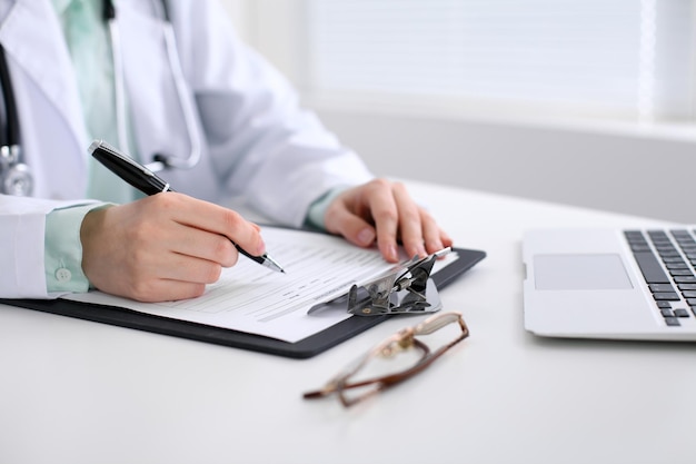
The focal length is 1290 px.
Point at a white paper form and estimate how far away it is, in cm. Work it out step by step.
Pixel: (271, 289)
Opposite edges: (67, 298), (391, 265)
Apparent span = √((391 − 67)² + (298 − 265)²) = 326 px
Real span ≈ 22.5 cm
Distance = focal length × real span / apparent span = 1290 × 22.5 / 326 = 89.0 cm
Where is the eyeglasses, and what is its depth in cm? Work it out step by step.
Pixel: (395, 359)
Opposite edges: (308, 398), (464, 322)
Apparent span = √((464 − 308)² + (398 − 322)²) = 174 px
Real span ≈ 10.3 cm
Distance = focal length × real span / apparent span = 1290 × 10.3 / 174 = 76.4 cm
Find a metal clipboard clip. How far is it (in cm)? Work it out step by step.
Pixel: (399, 290)
Opposite edges: (348, 308), (450, 250)
Apparent span = √((450 − 348)² + (308 − 250)²) = 117 px
Real span ≈ 7.8 cm
Distance = focal length × real span / apparent span = 1290 × 7.8 / 117 = 86.0 cm
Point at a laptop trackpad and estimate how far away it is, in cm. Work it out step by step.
Pixel: (579, 273)
Opposite edges: (534, 272), (627, 274)
Apparent span = √((627 − 534)² + (274 − 272)²) = 93 px
Real span ≈ 6.5 cm
Distance = focal length × real span / apparent span = 1290 × 6.5 / 93 = 90.2 cm
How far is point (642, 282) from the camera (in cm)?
86.7
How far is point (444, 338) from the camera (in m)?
0.809
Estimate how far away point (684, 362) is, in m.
0.775
